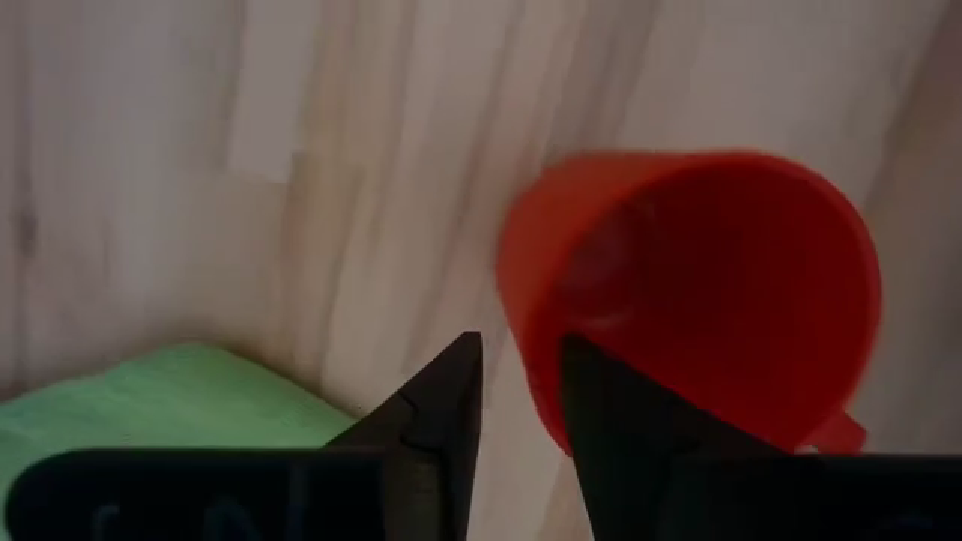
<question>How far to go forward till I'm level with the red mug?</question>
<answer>approximately 77 mm</answer>
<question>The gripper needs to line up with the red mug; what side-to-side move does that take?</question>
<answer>65 mm right</answer>
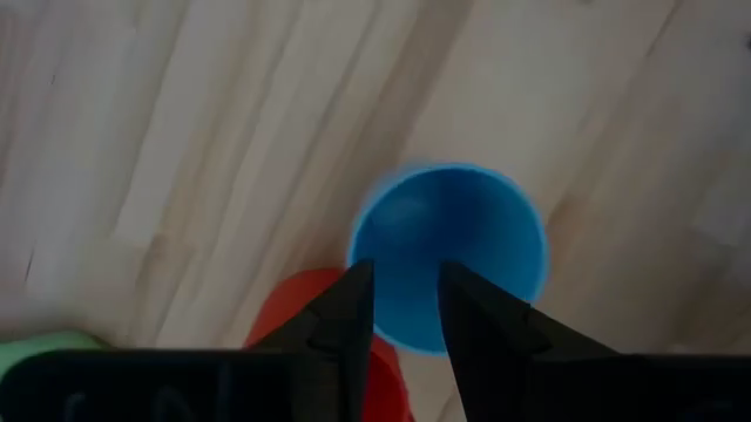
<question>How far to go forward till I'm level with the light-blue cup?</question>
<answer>approximately 119 mm</answer>
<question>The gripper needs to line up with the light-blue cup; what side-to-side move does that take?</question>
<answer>31 mm right</answer>
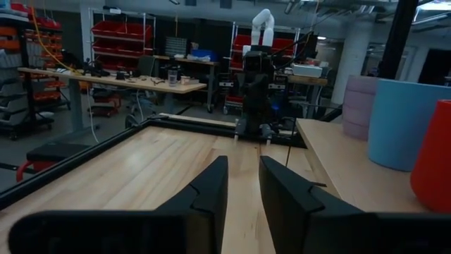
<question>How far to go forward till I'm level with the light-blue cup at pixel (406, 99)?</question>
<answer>approximately 147 mm</answer>
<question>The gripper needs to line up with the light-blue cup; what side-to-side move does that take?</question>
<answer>185 mm right</answer>
